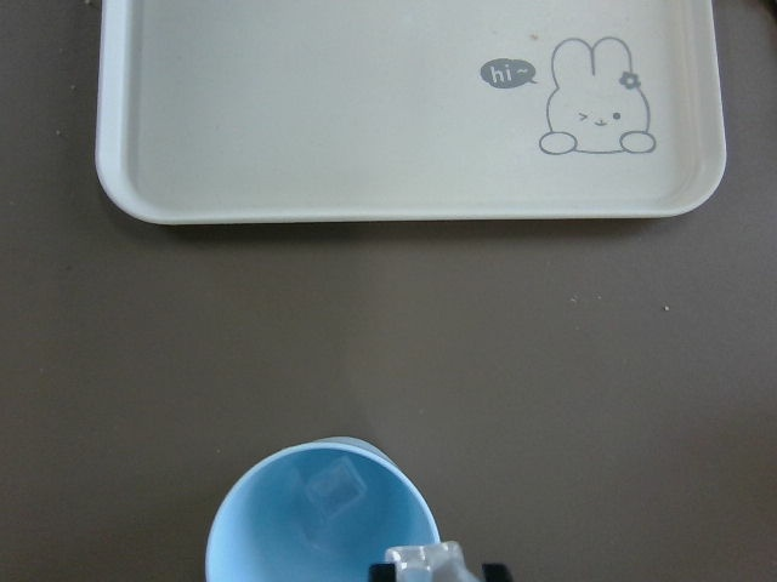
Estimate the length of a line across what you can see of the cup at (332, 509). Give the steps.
Physical size: about 6.9 cm
Edges: (219, 509), (429, 509)
Size in pixels = 429 - 219 = 210 px
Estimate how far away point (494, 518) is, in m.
0.265
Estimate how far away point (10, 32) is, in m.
0.287
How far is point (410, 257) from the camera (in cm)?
27.9
